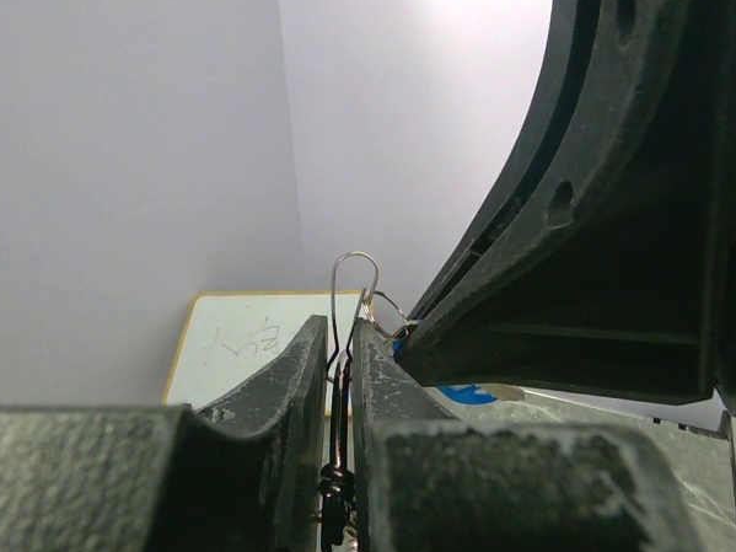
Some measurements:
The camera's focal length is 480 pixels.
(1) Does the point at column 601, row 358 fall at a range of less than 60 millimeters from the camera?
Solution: No.
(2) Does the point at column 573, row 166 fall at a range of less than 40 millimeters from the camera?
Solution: No.
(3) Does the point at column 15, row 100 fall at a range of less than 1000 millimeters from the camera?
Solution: Yes.
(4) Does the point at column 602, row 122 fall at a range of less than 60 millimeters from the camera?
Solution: No.
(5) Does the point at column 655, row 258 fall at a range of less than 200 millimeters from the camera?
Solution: Yes.
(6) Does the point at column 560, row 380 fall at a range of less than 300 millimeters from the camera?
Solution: Yes.
